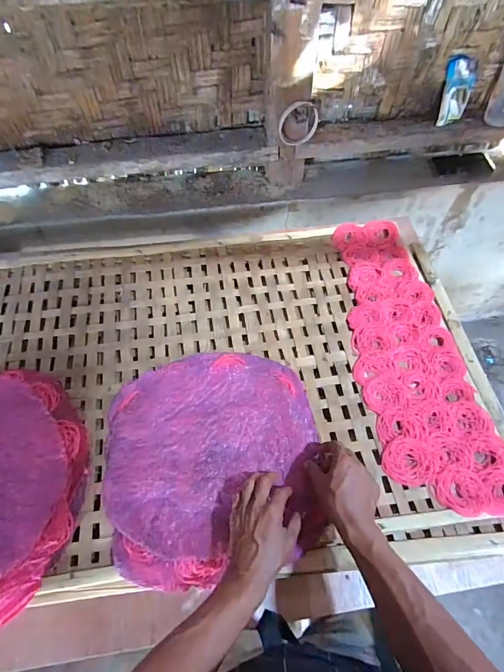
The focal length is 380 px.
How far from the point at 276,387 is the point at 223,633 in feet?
1.17

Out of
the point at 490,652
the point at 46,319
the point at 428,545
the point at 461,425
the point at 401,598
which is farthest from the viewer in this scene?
the point at 490,652

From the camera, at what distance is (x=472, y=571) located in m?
0.55

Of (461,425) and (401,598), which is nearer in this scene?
(401,598)

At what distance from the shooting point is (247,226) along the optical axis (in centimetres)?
89.8

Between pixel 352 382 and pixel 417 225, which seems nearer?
pixel 352 382

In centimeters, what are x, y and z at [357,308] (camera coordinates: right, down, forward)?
(21.0, -5.4, 74.5)

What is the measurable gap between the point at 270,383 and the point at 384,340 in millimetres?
230

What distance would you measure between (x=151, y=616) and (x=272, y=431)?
1.027 ft

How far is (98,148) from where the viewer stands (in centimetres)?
81.5

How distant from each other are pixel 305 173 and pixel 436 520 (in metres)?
0.79

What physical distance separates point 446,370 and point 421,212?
523 millimetres

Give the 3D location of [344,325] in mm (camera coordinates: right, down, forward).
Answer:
(180, -21, 731)

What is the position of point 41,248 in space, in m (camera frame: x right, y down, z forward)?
(-0.489, -0.203, 0.873)

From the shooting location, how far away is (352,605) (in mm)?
537

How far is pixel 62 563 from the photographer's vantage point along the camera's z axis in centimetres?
53.0

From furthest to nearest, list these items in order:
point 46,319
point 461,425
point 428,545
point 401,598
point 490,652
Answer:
point 490,652 → point 46,319 → point 461,425 → point 428,545 → point 401,598

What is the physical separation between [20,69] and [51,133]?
0.13 metres

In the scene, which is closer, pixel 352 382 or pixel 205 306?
pixel 352 382

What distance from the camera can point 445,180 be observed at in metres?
0.94

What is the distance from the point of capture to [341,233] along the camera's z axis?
0.82 meters

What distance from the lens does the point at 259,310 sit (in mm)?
754

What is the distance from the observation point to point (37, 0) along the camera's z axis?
56.5 centimetres
